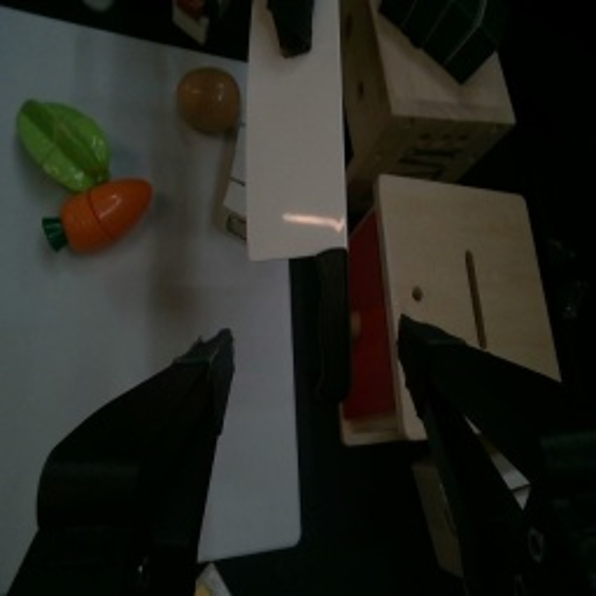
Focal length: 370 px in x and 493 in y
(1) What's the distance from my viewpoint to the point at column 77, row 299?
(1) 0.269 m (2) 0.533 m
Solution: 1
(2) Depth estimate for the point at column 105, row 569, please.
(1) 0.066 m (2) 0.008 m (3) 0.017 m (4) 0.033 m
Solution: 1
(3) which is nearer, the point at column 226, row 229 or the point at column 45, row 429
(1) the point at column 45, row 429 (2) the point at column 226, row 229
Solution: 1
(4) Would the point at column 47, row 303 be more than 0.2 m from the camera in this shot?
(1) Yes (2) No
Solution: 1
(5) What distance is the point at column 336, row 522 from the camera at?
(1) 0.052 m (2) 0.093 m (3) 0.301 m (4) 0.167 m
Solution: 3
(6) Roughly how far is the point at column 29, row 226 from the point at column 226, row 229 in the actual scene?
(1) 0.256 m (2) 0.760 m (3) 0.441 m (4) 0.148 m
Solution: 4
